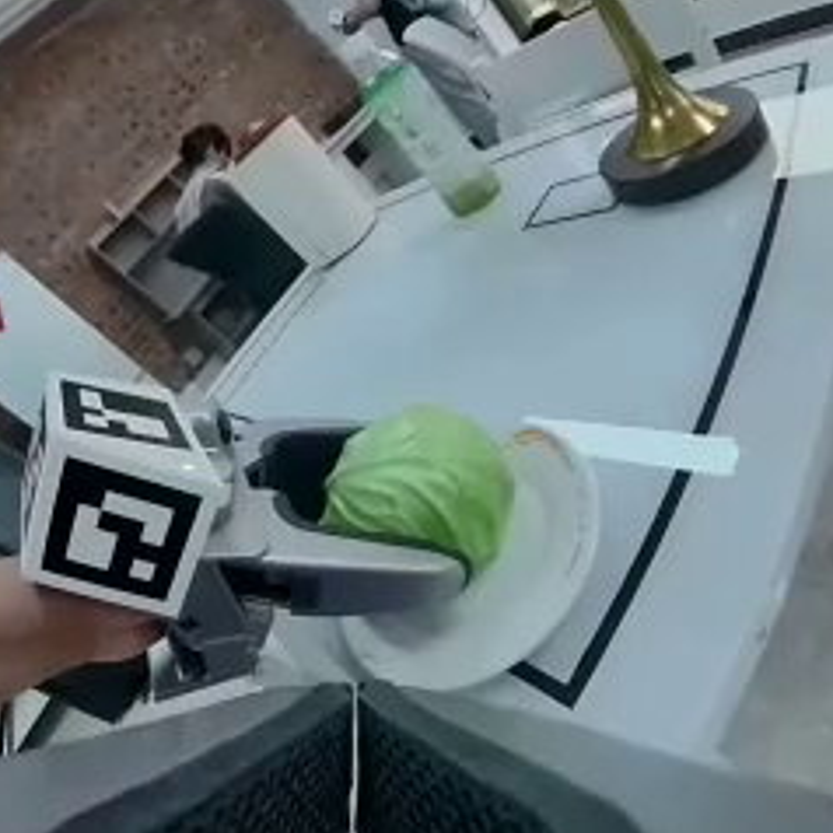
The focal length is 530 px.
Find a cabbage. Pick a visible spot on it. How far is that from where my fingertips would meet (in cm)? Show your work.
Where the fingertips would meet: at (320, 677), depth ≈ 10.7 cm
Cabbage: at (428, 488), depth ≈ 22.8 cm
Ahead = object depth − fingertip depth = 22.8 − 10.7 = 12.1 cm
Right of the fingertips ≈ 4.0 cm
Down from the fingertips ≈ -2.7 cm
Total distance = √(ahead² + right² + down²) = √(12.1² + 4.0² + (-2.7)²) = 13.0 cm
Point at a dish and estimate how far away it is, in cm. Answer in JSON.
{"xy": [551, 558], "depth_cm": 21.9}
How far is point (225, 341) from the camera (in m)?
2.788
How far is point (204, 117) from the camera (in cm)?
294.1
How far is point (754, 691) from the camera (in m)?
0.145
